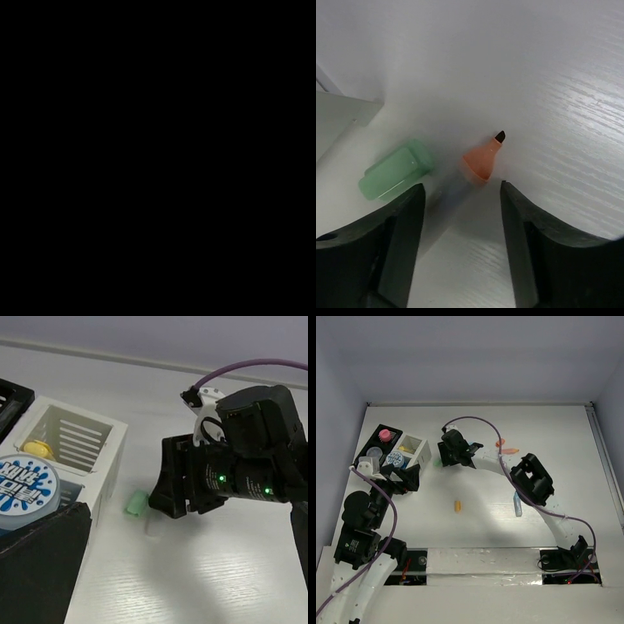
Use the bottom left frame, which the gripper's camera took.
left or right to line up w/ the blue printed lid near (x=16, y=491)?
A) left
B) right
A
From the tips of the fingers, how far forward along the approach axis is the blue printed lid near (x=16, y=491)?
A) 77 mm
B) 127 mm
A
